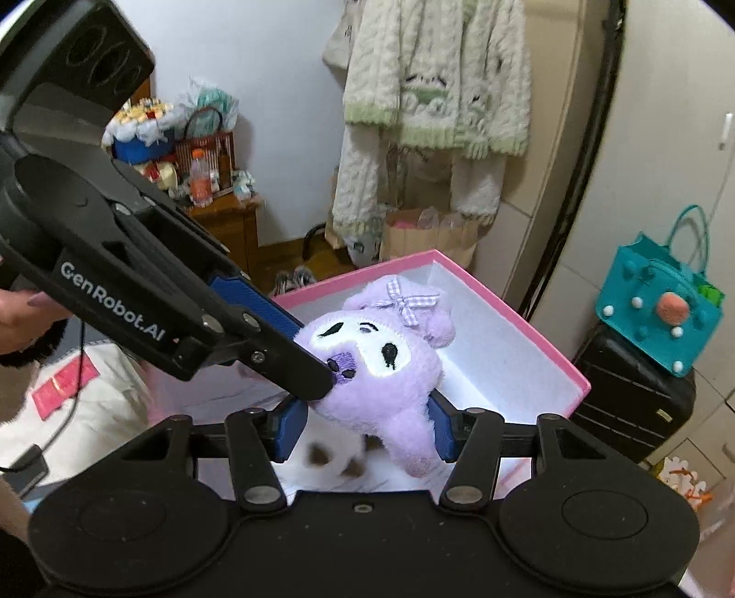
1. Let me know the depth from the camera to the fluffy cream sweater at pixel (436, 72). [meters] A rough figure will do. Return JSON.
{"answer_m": 0.65}
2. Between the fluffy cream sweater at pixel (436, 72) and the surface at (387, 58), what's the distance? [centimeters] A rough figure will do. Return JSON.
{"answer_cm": 13}
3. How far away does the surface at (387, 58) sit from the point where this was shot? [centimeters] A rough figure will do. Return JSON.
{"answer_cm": 60}
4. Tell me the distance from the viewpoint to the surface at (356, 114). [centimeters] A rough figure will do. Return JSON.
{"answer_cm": 69}
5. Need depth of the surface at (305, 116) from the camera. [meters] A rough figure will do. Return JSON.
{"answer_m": 1.20}
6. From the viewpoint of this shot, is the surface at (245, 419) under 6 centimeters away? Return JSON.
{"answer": false}
